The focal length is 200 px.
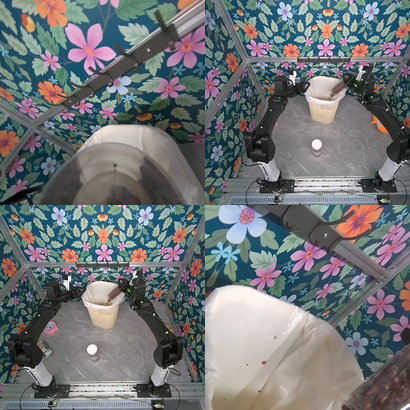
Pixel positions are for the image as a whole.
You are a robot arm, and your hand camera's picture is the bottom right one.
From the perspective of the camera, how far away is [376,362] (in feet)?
2.606

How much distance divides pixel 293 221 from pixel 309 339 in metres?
0.177

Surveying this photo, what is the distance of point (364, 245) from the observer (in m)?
0.568

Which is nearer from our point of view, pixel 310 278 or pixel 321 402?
pixel 321 402

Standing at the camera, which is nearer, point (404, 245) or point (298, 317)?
point (298, 317)

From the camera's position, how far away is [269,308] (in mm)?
286

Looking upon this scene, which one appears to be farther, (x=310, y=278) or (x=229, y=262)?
(x=310, y=278)

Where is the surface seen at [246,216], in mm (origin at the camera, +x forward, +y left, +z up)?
(316, 98, 133)

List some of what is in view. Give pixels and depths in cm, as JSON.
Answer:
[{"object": "jar", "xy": [401, 386], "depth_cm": 22.3}, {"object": "white liner", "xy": [244, 340], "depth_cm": 28.1}]

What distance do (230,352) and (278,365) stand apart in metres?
0.093

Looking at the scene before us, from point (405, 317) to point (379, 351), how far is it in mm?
143

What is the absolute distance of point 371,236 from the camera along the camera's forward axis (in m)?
0.557

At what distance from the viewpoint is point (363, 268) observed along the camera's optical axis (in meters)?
0.595

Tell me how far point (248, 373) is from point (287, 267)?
0.247 m

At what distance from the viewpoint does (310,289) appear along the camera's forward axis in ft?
1.979

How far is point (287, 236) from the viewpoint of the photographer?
1.306ft

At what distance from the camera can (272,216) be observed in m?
0.345

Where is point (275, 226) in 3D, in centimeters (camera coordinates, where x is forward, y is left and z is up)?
(36.3, 6.0, 13.2)
